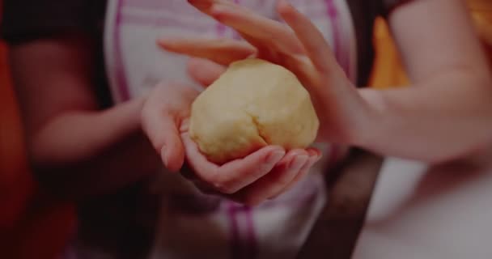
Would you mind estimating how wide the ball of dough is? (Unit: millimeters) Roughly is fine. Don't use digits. ninety-eight millimetres
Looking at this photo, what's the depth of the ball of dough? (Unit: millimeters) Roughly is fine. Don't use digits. six hundred five millimetres
